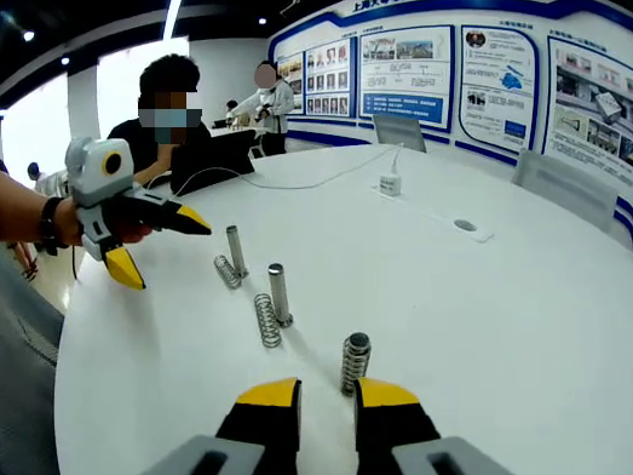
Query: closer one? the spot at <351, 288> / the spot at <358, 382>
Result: the spot at <358, 382>
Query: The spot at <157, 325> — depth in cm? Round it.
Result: ~20 centimeters
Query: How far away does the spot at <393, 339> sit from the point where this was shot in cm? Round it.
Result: ~19 centimeters
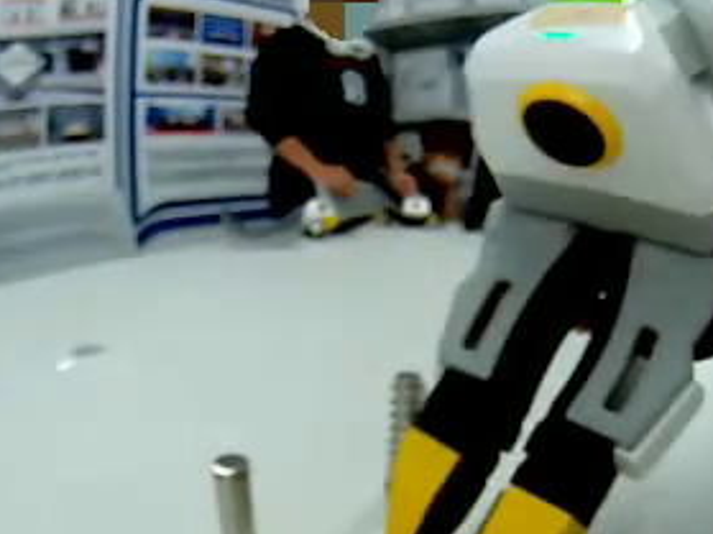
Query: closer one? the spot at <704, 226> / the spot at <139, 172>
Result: the spot at <704, 226>
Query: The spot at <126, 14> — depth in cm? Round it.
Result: ~204 centimeters
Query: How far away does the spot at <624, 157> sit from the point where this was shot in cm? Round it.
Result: ~12 centimeters
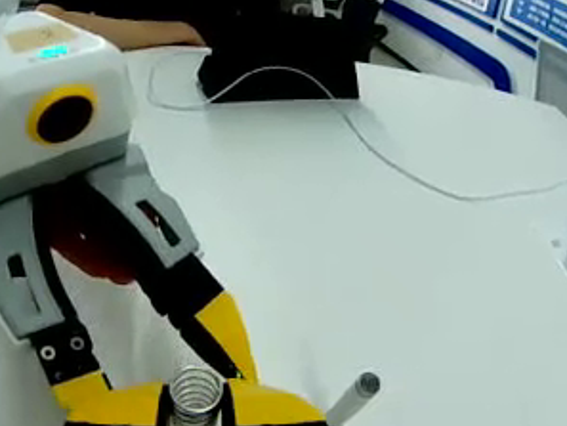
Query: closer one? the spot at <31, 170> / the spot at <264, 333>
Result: the spot at <31, 170>
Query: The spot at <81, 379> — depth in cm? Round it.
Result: ~13 centimeters
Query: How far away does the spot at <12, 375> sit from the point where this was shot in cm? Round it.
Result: ~17 centimeters
